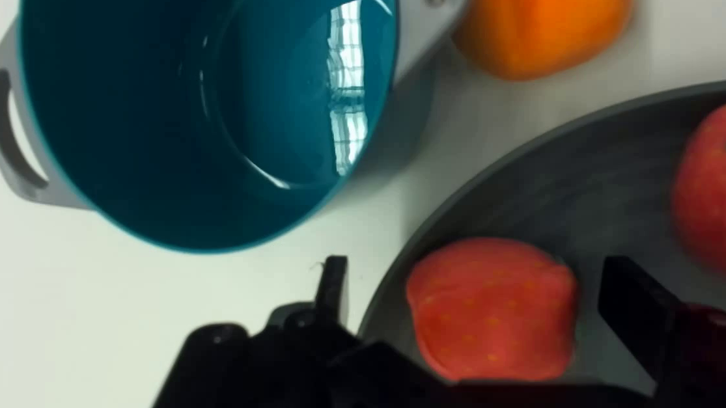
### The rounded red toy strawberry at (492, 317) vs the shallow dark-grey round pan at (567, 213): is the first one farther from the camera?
no

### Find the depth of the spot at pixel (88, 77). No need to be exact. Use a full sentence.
The spot at pixel (88, 77) lies at roughly 0.16 m from the camera.

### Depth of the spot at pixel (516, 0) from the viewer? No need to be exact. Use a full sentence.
The camera sees the spot at pixel (516, 0) at a depth of 0.14 m.

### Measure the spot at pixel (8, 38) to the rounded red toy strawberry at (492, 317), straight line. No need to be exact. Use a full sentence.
The distance from the spot at pixel (8, 38) to the rounded red toy strawberry at (492, 317) is 0.16 m.

